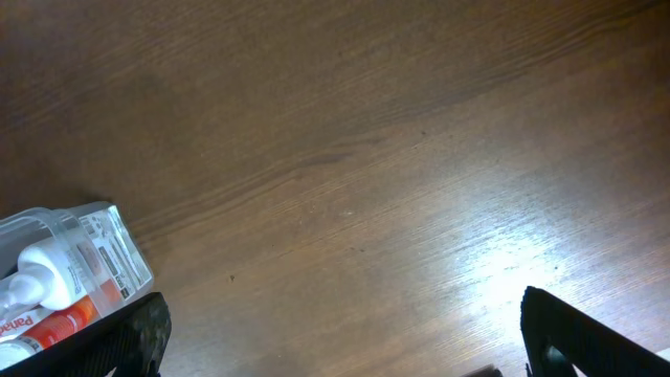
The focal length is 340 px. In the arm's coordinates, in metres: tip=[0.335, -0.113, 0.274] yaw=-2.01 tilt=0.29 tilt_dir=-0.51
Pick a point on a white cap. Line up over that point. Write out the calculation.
White cap: at (31, 282)
Where the gripper would land: (328, 182)
Offset right in the picture ≈ -0.241 m
Offset up in the picture ≈ -0.067 m
Picture right, in the arm's axes = (cos(yaw), sin(yaw)) = (cos(-2.01), sin(-2.01)) = (-0.425, -0.905)
Picture up, in the arm's axes = (-sin(yaw), cos(yaw)) = (0.905, -0.425)
Move = offset right * picture right + offset up * picture up = -0.241 * (-0.425, -0.905) + (-0.067) * (0.905, -0.425) = (0.042, 0.247) m
Target = tip + move = (0.335, -0.113) + (0.042, 0.247) = (0.377, 0.134) m
Length of the move = sqrt(0.042^2 + 0.247^2) = 0.251 m
Lined up before moving (within 0.02 m)? 0.251 >= 0.02, so no
